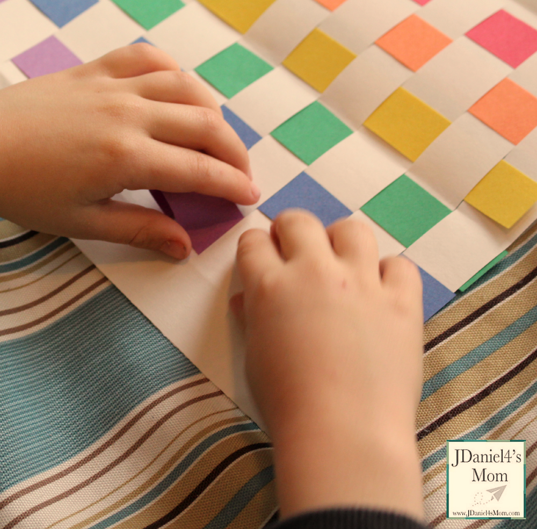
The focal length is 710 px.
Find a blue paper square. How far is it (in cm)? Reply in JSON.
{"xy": [306, 200], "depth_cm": 28.5}
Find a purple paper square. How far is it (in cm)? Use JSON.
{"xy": [200, 215], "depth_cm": 28.1}
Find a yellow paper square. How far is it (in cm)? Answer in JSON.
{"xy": [406, 123], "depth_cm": 29.2}
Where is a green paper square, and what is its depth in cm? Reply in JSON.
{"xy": [405, 210], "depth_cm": 28.0}
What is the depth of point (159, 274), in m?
0.276
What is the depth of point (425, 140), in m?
0.288
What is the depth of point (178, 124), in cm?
27.5
